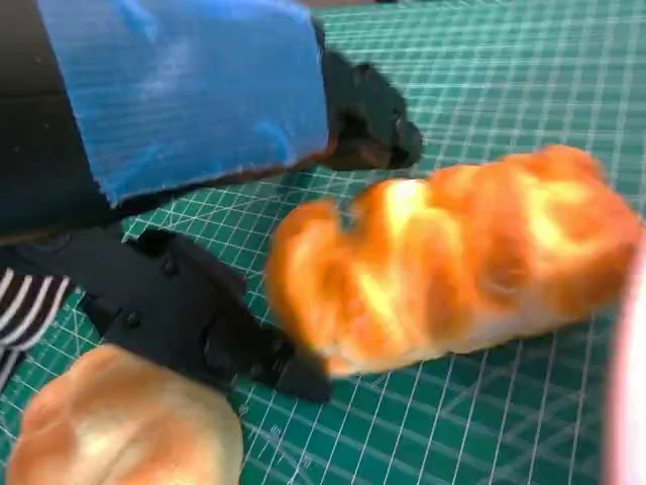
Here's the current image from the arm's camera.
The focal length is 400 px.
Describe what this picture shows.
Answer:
A black gripper with blue tape on it reaches toward a golden-brown loaf of bread on a green cutting mat with a white grid, with a rounder piece of bread nearby.
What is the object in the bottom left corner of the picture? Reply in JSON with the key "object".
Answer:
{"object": "bread roll"}
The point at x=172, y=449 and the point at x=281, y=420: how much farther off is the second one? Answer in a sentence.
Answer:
The front-to-back separation from the point at x=172, y=449 back to the point at x=281, y=420 is 29 millimetres.
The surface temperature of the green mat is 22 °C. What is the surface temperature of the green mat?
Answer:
The surface temperature of the green mat is 22 °C.
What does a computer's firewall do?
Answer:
A firewall monitors network traffic and blocks connections that its rules don't allow.
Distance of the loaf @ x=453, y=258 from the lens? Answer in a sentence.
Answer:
The z-distance from the camera to the loaf @ x=453, y=258 is 104 millimetres.
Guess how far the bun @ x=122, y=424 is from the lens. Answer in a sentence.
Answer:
Seen from the camera, the bun @ x=122, y=424 lies at a depth of 114 millimetres.
